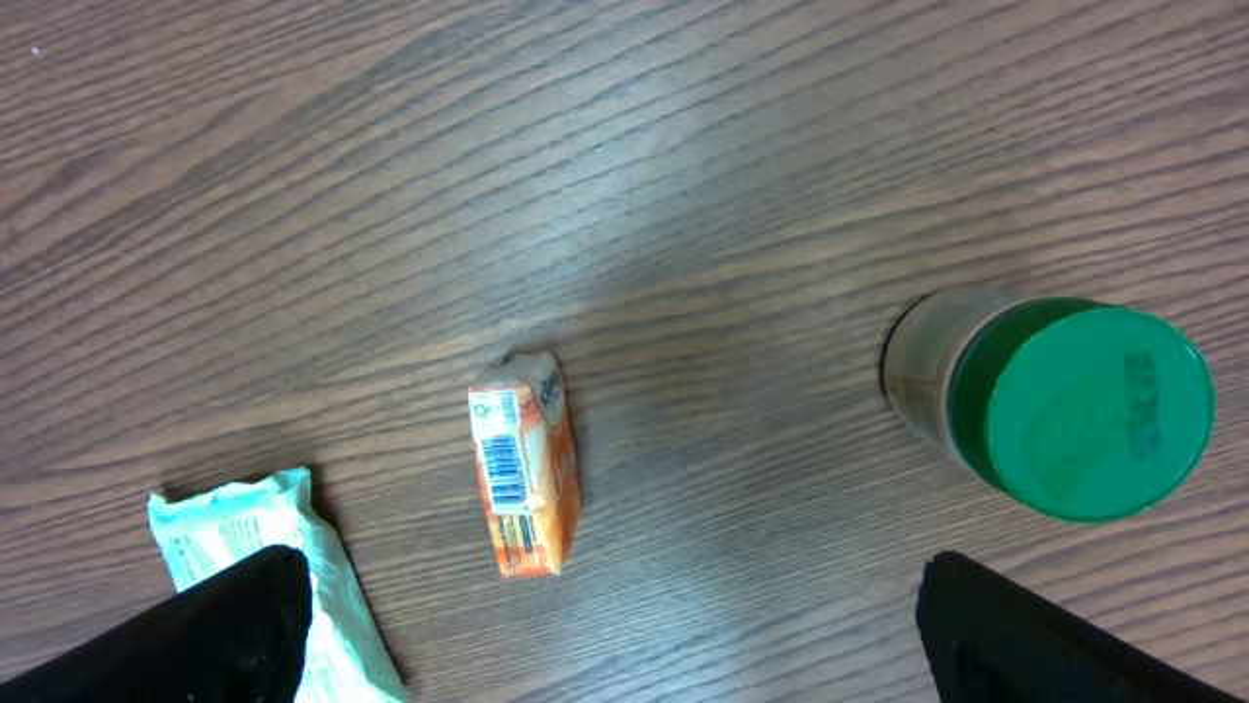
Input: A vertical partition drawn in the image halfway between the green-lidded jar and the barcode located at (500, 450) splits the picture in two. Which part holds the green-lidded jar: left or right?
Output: Right.
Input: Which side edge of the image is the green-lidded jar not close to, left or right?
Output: Left.
